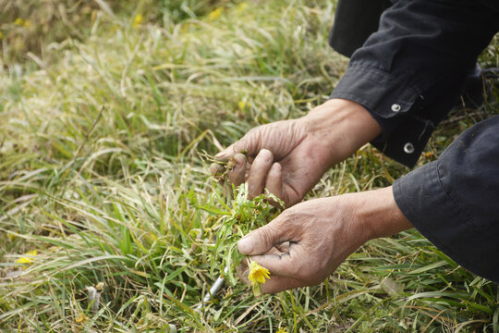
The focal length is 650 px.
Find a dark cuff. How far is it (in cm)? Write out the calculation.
Position in the image: (387, 111)
Edge pixels: (351, 66), (420, 153)
Apparent size = √((420 - 351)² + (153 - 66)²) = 111 px
True size ≈ 11.5 cm
Depth = focal length × true size / apparent size = 650 × 11.5 / 111 = 67.3 cm
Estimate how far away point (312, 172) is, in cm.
66.7
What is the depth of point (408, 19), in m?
0.659
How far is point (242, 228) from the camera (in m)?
0.590
